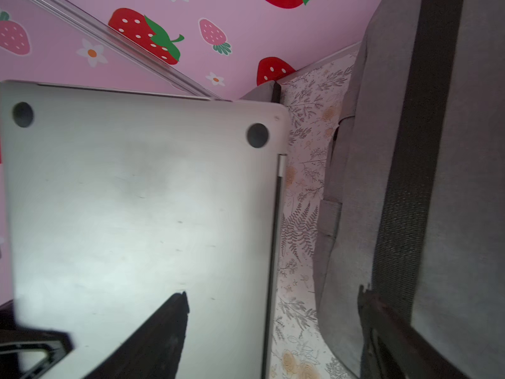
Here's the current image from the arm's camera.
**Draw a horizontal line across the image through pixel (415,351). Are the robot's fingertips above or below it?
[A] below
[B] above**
[B] above

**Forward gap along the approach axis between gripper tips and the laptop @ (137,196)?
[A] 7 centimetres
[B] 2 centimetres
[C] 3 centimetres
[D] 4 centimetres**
[A] 7 centimetres

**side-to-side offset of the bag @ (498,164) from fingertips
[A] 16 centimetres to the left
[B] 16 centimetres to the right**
[B] 16 centimetres to the right

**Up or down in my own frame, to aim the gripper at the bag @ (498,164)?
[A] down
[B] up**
[B] up

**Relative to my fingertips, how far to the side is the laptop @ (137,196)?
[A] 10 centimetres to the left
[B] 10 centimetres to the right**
[A] 10 centimetres to the left

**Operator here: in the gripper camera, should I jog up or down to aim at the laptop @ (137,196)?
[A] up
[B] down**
[A] up

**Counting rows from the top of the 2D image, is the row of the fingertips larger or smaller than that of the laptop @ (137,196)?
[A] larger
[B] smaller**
[A] larger

